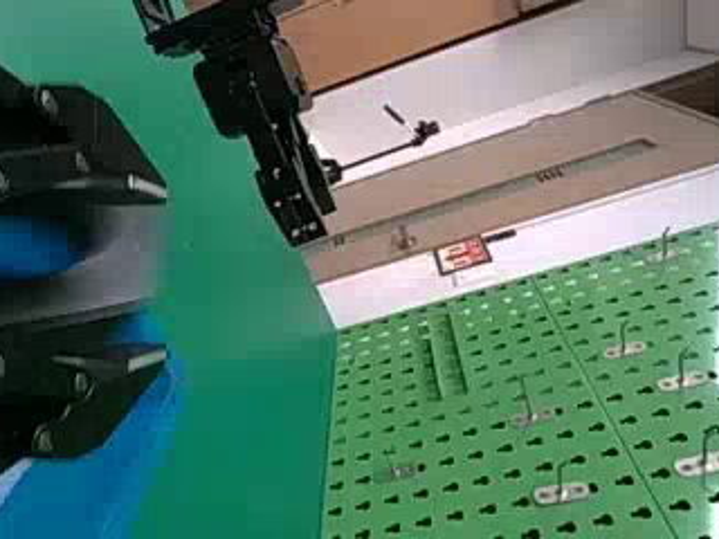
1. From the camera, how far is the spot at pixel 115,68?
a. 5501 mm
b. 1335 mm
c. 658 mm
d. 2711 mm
c.
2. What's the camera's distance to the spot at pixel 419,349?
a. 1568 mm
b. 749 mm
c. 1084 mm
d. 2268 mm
c.
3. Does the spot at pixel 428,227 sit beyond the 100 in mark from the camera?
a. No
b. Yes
a.
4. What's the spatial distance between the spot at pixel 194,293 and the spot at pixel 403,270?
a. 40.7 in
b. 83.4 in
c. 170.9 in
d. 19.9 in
a.
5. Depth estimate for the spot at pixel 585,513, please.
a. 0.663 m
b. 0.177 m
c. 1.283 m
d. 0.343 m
a.
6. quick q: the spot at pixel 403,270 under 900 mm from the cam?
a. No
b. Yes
a.
